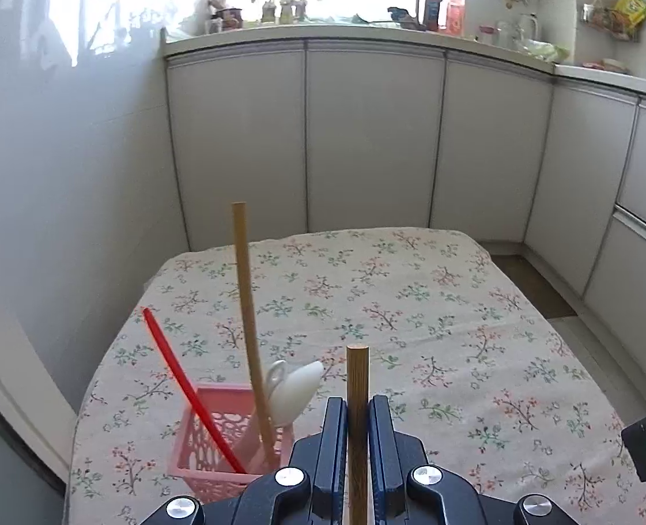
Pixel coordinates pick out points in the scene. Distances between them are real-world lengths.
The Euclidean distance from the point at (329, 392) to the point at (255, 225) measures 83.7 centimeters.
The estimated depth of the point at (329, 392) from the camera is 35.6 centimeters.
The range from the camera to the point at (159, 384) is 36.4 centimeters.
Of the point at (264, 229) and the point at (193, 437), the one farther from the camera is the point at (264, 229).
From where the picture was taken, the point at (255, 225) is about 112.2 centimeters away.
